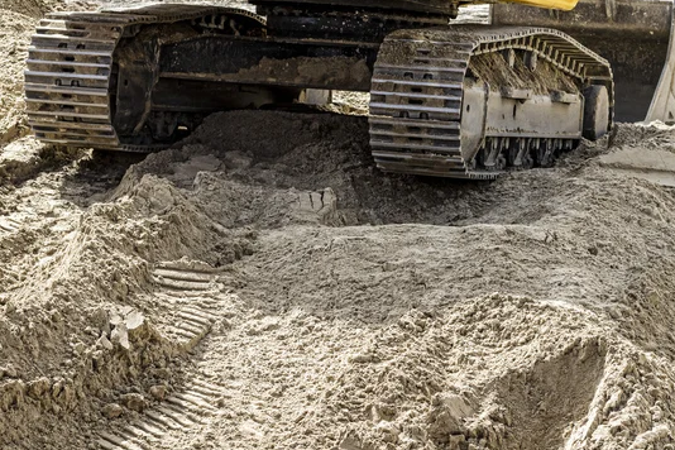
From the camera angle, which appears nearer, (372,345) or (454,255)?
(372,345)

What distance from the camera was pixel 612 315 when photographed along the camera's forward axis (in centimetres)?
970

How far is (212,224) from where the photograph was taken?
1183 cm

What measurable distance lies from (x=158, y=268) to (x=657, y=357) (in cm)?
241

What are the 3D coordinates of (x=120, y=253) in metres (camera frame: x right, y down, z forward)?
(-0.91, 0.12, 10.36)

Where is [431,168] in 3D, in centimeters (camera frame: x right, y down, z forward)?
(55, -33, 1429)

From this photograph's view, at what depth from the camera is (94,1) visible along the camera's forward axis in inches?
1075

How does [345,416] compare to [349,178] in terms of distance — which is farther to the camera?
[349,178]

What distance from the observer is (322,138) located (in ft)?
51.7

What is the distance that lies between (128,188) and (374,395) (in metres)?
5.16

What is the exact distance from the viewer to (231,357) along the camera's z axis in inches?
366

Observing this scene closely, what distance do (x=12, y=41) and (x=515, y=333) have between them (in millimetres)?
11468

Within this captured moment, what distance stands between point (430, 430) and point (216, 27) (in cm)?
844

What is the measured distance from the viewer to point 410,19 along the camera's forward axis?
51.9 feet

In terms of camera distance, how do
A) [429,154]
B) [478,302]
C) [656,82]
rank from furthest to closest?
[656,82] → [429,154] → [478,302]

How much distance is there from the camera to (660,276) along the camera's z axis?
1113 centimetres

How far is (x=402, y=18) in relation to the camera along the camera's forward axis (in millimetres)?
15799

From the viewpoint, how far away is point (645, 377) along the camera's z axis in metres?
8.28

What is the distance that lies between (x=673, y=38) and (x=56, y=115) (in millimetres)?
8113

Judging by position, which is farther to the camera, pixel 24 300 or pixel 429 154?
pixel 429 154

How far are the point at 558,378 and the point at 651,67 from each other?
13.5m

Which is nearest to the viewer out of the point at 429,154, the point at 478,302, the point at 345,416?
the point at 345,416

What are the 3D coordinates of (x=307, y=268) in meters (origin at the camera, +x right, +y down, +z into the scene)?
(-0.13, 0.19, 10.70)
